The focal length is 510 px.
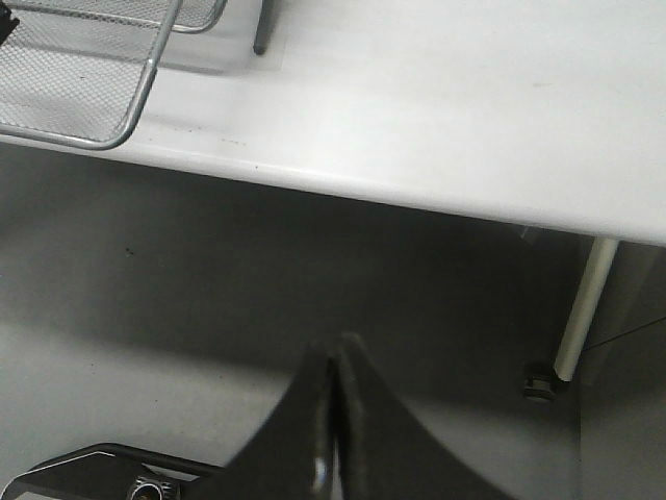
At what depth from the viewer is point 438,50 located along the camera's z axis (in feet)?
1.490

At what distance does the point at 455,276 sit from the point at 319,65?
759 mm

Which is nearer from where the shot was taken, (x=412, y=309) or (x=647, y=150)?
(x=647, y=150)

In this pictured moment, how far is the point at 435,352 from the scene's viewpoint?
1054 mm

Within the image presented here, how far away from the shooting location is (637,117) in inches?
16.90

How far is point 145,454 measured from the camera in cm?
97.1

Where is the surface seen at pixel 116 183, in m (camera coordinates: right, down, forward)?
(-0.503, -0.127, 1.214)

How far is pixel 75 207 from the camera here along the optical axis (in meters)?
1.198

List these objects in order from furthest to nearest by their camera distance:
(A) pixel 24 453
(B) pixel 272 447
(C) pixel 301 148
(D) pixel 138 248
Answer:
(D) pixel 138 248
(A) pixel 24 453
(C) pixel 301 148
(B) pixel 272 447

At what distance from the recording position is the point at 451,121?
0.426m

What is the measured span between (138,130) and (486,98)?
0.290 m

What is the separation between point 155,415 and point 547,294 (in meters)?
0.845

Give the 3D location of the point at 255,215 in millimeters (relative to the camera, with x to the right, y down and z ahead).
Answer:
(-171, -53, 1180)

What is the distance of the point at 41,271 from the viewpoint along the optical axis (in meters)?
1.146

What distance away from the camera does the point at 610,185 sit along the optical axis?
0.405m

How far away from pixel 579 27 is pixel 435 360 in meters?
0.729

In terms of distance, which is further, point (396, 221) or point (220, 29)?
point (396, 221)

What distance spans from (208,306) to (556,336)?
0.730m

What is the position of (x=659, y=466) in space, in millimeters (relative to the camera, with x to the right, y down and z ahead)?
(422, 292, 658)

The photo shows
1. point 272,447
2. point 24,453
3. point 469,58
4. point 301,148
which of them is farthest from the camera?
point 24,453

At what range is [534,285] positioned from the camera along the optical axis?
3.614ft

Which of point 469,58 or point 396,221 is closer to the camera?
point 469,58

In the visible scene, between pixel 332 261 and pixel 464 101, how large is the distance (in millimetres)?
730
